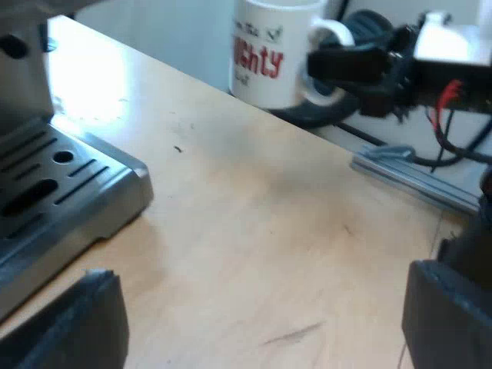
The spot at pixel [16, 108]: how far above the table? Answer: Approximately 8.3 centimetres
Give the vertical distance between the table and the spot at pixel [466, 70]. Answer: Approximately 23.9 centimetres
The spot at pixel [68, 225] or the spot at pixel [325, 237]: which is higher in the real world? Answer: The spot at pixel [68, 225]
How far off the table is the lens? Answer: Approximately 36.4 centimetres
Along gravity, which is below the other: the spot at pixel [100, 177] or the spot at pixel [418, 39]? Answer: The spot at pixel [100, 177]
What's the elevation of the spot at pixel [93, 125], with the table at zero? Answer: Approximately 0.0 centimetres
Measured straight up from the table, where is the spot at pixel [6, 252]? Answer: Approximately 5.6 centimetres
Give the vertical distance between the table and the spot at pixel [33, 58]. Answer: Approximately 12.7 centimetres
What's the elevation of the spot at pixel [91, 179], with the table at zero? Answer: Approximately 5.6 centimetres
